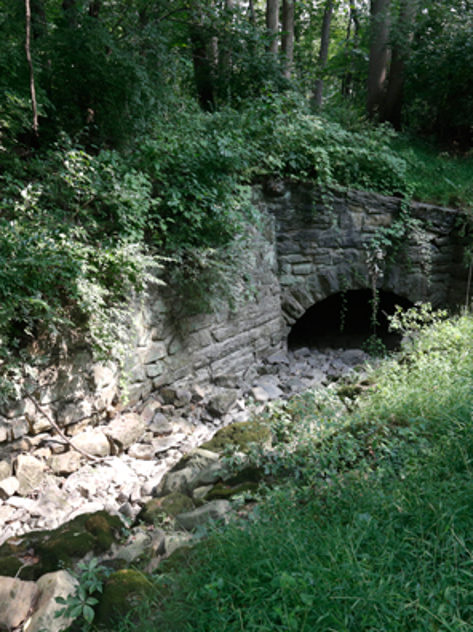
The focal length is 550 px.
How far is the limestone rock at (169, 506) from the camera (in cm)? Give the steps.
Edge pixels: (138, 516), (192, 500)
True size: about 41.8 cm
Size in pixels = sqrt((192 - 138)^2 + (516 - 500)^2) = 56 px
Distance from the camera = focal length * true size / size in pixels = 550 * 41.8 / 56 = 410.5 cm
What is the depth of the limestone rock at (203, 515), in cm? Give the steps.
Edge pixels: (176, 523), (231, 507)
True size: about 37.9 cm
Size in pixels = sqrt((231 - 176)^2 + (523 - 507)^2) = 57 px
Distance from the camera = focal length * true size / size in pixels = 550 * 37.9 / 57 = 365.7 cm
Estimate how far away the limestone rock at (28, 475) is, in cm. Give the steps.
Edge pixels: (27, 454), (27, 495)
True size: about 37.6 cm
Size in pixels = 495 - 454 = 41 px
Distance from the camera = focal length * true size / size in pixels = 550 * 37.6 / 41 = 504.4 cm
